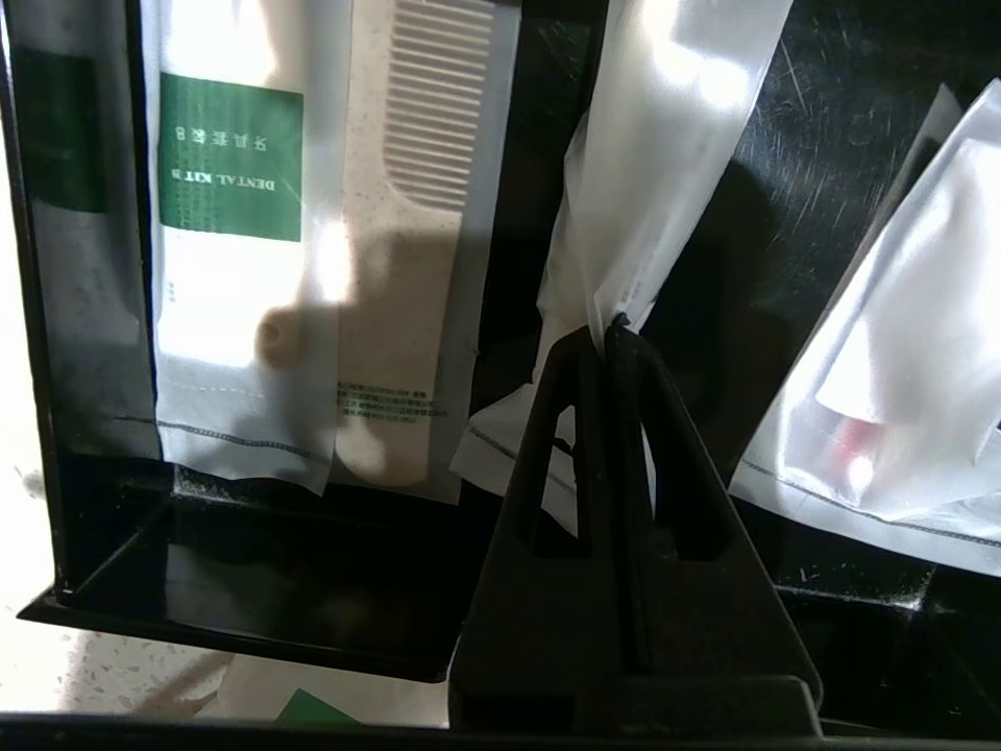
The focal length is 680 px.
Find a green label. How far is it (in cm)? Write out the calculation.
Position in the image: (232, 126)
Endpoints: (228, 233), (233, 84)
Apparent span = sqrt((233 - 228)^2 + (233 - 84)^2) = 149 px
Actual span: about 2.7 cm
Distance = focal length * actual span / apparent span = 680 * 2.7 / 149 = 12.3 cm
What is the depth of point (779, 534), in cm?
16.8
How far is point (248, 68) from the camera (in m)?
0.122
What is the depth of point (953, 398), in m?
0.127
